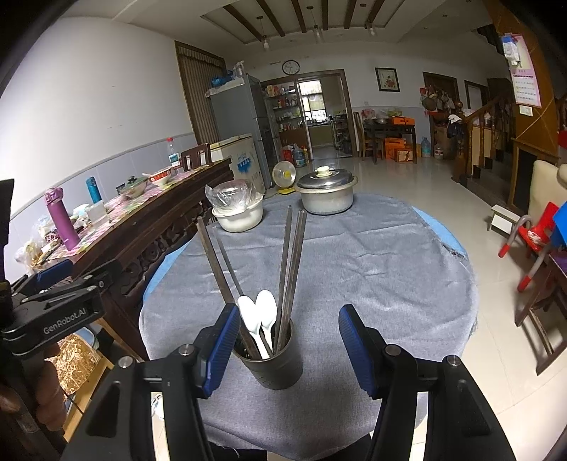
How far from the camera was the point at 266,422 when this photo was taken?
0.228 meters

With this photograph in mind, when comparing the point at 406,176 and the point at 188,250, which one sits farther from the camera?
the point at 406,176

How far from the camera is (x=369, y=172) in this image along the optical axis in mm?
3192

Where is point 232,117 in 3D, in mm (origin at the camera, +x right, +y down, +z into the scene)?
(-784, -1908, 2644)

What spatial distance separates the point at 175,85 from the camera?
5.913 feet

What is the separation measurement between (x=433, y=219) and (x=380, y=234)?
212mm

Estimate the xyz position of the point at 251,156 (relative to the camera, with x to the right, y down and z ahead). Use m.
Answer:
(-0.447, -1.176, 2.522)

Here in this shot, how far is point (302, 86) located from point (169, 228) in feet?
15.933

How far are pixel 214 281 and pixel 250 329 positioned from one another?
29.5 cm

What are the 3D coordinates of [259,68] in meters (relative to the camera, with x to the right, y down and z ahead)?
(-0.588, -3.909, 3.462)

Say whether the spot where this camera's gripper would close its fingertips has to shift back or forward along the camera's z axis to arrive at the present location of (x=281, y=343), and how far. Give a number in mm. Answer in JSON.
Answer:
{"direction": "forward", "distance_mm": 126}

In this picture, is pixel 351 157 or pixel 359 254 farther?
pixel 351 157

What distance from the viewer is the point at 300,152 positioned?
421.9 centimetres

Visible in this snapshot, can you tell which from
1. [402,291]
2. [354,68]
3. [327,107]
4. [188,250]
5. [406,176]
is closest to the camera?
[402,291]

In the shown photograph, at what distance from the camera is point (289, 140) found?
14.327ft

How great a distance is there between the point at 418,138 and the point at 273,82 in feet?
11.239

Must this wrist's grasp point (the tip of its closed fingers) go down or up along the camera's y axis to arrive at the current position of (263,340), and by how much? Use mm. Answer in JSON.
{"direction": "down", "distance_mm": 82}

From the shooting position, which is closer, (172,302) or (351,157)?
(172,302)

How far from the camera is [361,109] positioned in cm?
373.5

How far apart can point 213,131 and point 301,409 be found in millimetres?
3314

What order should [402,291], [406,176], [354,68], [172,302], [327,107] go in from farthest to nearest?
[327,107] → [354,68] → [406,176] → [172,302] → [402,291]

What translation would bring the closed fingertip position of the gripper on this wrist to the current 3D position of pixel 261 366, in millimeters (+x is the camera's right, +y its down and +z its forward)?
(-30, 93, 90)

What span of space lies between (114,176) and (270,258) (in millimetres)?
1607

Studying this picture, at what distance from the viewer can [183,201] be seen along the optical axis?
29.77 inches

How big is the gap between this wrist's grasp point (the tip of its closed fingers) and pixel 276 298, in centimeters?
31.1

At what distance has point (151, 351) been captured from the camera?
1.146 ft

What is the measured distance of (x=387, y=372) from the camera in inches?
2.78
